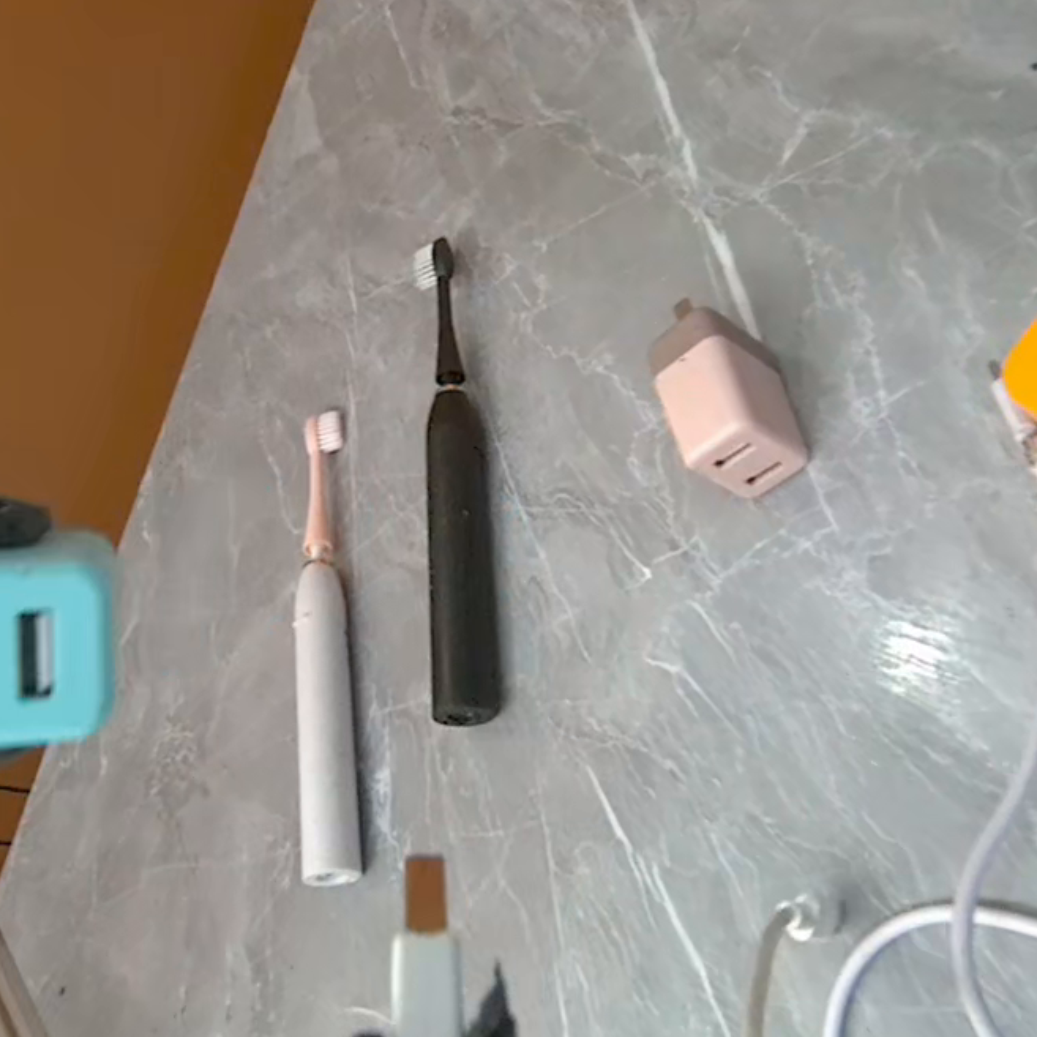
Input: Which side of the image centre has room free of the beige adapter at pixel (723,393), right or left?
Output: left
Input: Sorting the image centre and the beige adapter by x ascending, which comes first, the centre or the object?
Output: the centre
